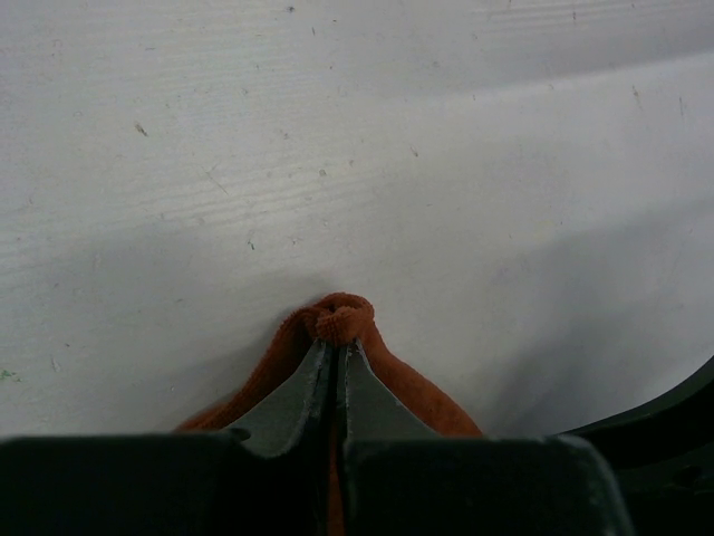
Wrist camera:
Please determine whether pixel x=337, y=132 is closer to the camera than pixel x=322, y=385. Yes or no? No
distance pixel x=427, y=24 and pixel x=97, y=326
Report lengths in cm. Approximately 17.9 cm
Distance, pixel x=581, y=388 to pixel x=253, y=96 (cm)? Approximately 22.0 cm
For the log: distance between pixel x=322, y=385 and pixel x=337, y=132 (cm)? Approximately 11.1 cm
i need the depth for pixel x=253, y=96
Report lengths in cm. Approximately 16.1 cm
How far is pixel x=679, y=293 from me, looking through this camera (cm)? Approximately 27.0 cm
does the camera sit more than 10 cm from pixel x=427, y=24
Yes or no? Yes
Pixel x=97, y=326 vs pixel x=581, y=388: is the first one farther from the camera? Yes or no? No
